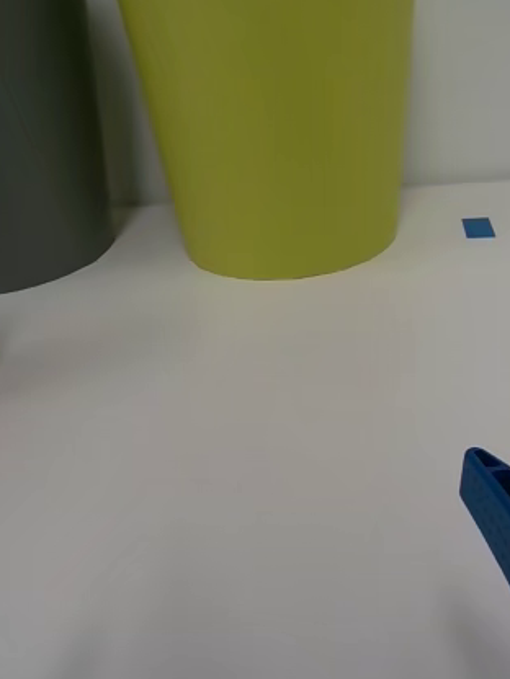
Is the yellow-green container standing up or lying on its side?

The yellow-green container is standing upright.

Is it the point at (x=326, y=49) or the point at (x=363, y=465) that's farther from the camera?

The point at (x=326, y=49)

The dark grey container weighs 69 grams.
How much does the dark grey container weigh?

The dark grey container weighs 69 grams.

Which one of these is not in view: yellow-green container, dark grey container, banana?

Banana

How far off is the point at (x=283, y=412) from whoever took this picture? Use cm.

About 29.6 cm

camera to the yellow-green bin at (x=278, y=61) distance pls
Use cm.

About 33.7 cm

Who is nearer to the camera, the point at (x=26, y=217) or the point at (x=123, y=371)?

The point at (x=123, y=371)

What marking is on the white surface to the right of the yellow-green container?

There is a small blue four-sided patch on the surface.

